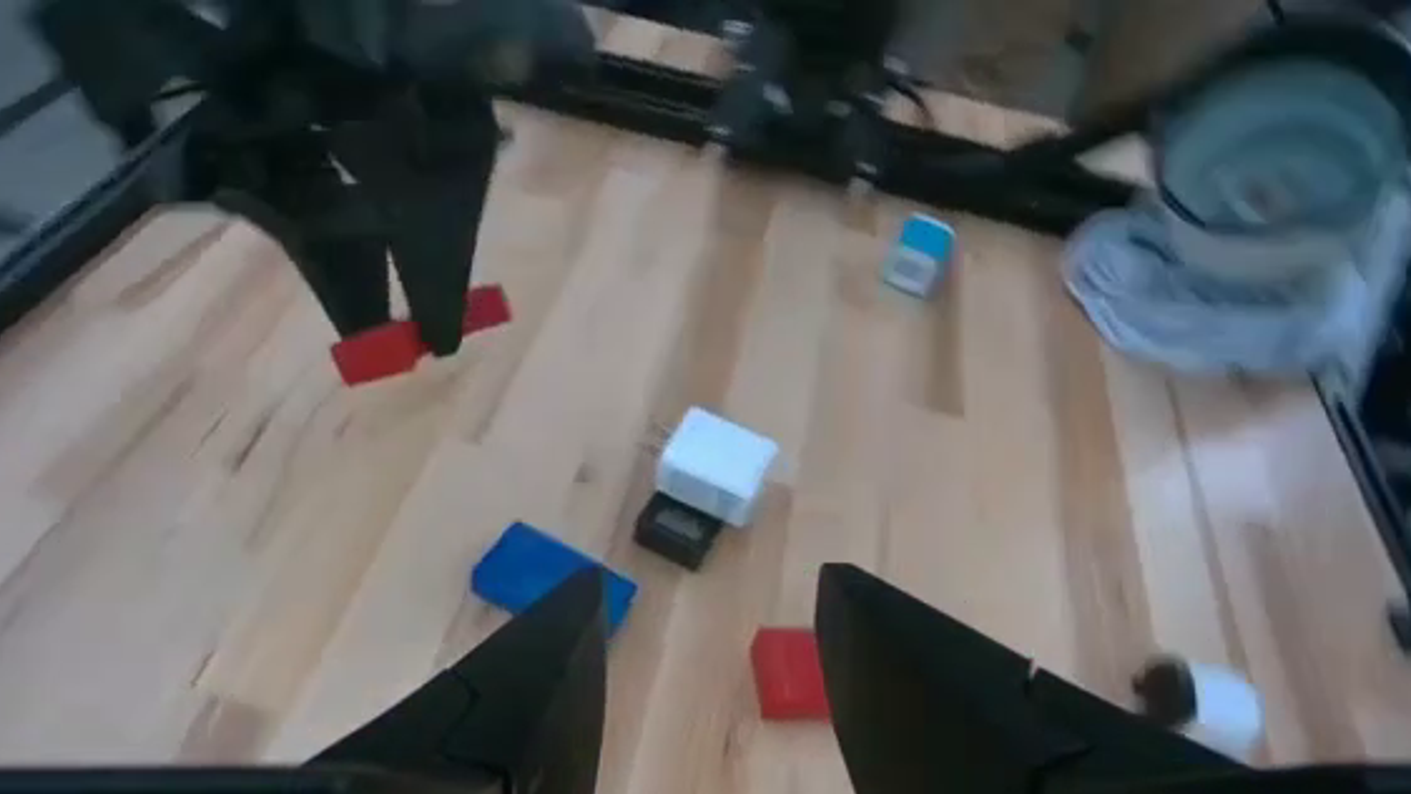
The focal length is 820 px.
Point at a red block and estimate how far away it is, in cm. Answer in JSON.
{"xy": [784, 654], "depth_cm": 33.1}
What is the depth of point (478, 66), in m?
0.23
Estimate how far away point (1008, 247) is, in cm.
57.6
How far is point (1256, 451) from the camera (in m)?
0.47
